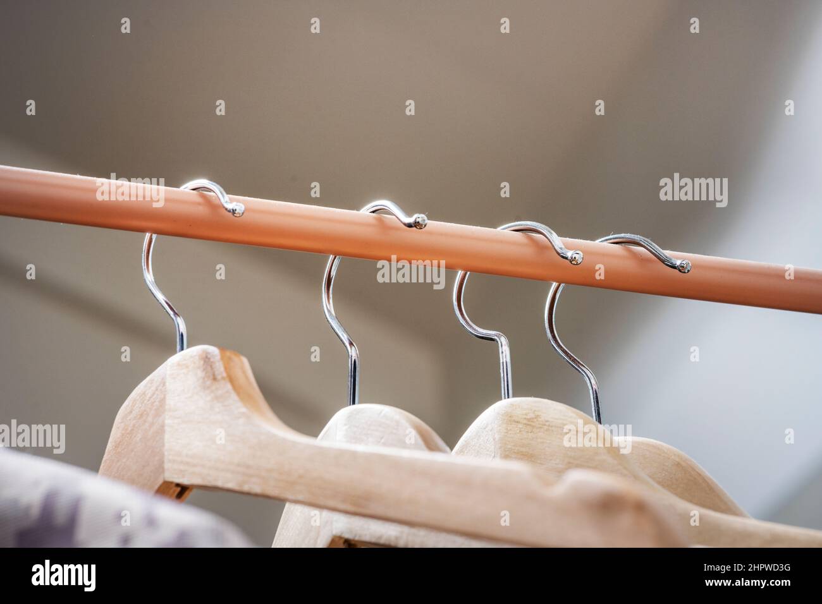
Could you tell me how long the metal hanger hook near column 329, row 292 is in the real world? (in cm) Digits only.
8.0
